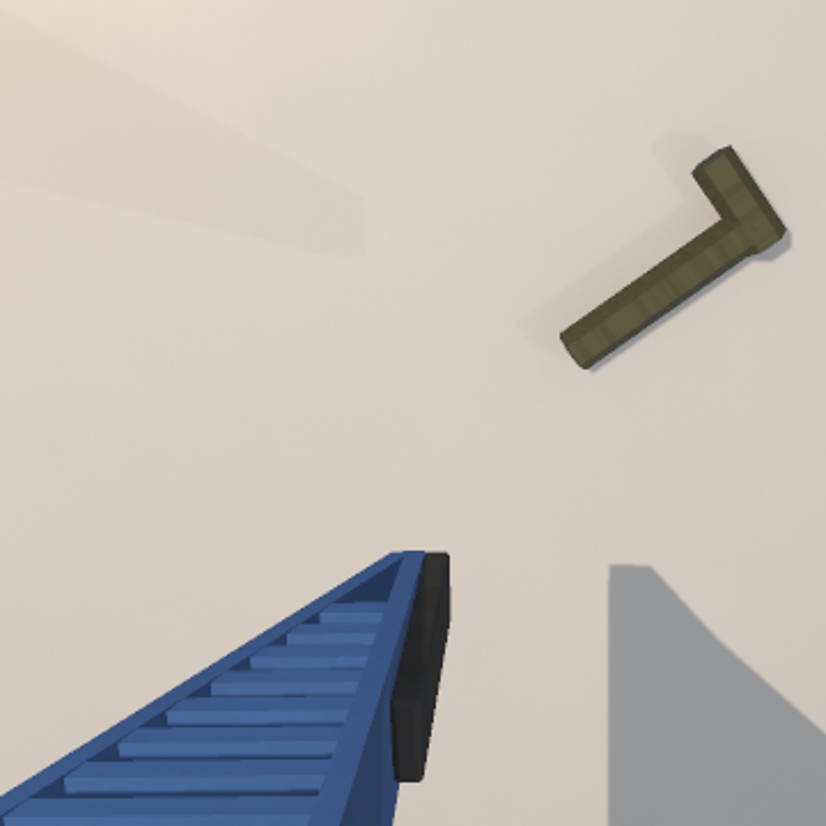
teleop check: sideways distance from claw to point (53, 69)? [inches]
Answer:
3.5 inches left
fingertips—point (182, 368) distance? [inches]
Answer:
3.8 inches
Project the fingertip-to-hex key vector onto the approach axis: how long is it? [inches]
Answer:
2.3 inches
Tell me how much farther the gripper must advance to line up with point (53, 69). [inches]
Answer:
2.4 inches
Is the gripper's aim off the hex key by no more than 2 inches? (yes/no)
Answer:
yes
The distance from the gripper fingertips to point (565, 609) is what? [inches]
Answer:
2.9 inches
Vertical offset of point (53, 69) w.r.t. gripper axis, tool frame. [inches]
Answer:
1.9 inches up
